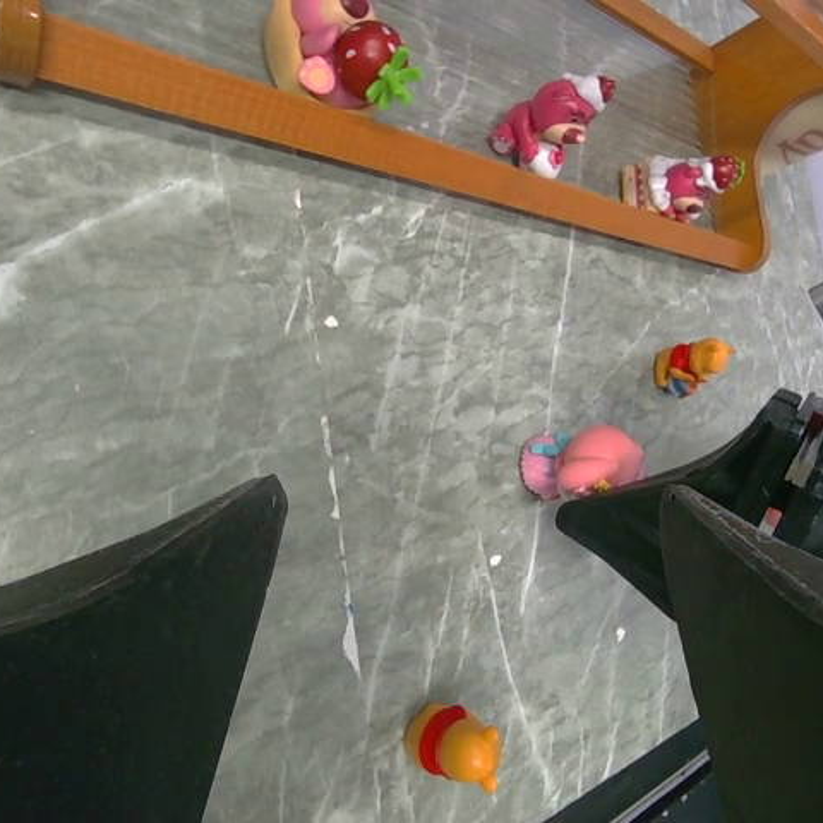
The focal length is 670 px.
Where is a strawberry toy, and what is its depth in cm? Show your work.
Location: (369, 52)
Edges: (343, 86), (407, 49)
Span in the image = √((407 - 343)² + (86 - 49)²) = 74 px
True span ≈ 3.0 cm
Distance from the camera = focal length · true span / span in the image = 670 · 3.0 / 74 = 27.2 cm
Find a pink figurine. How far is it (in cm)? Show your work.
Location: (556, 119)
Edges: (532, 99), (583, 139)
Span in the image = √((583 - 532)² + (139 - 99)²) = 65 px
True span ≈ 3.5 cm
Distance from the camera = focal length · true span / span in the image = 670 · 3.5 / 65 = 36.1 cm
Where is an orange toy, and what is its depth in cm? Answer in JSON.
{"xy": [450, 741], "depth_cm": 26.9}
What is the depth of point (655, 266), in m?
0.483
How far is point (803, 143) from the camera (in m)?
0.528
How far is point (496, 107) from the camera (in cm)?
39.4
